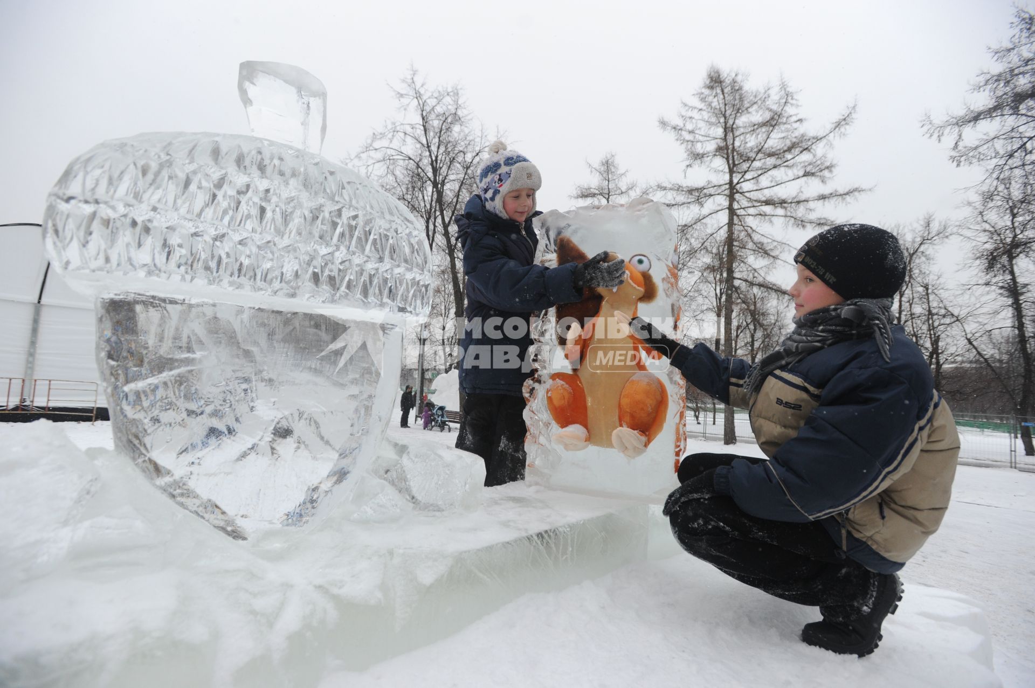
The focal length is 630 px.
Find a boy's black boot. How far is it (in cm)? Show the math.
Location: (856, 621)
Endpoints: (816, 647), (902, 591)
Apparent size = √((902 − 816)² + (647 − 591)²) = 103 px
Real size ≈ 24.2 cm
Distance = focal length × real size / apparent size = 630 × 24.2 / 103 = 148.0 cm
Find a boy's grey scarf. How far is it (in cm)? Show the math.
Location: (827, 335)
Endpoints: (744, 379), (890, 307)
Apparent size = √((890 − 744)² + (379 − 307)²) = 163 px
Real size ≈ 41.3 cm
Distance = focal length × real size / apparent size = 630 × 41.3 / 163 = 159.6 cm
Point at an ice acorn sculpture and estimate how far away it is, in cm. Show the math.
Location: (243, 302)
Endpoints: (243, 66), (284, 521)
Apparent size = √((284 − 243)² + (521 − 66)²) = 457 px
Real size ≈ 102.3 cm
Distance = focal length × real size / apparent size = 630 × 102.3 / 457 = 141.0 cm
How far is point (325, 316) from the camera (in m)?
1.514
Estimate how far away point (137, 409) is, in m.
1.362
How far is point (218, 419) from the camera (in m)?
1.405
